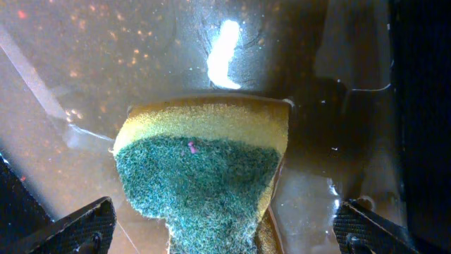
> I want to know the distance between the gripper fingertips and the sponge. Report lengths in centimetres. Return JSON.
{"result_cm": 3.7}
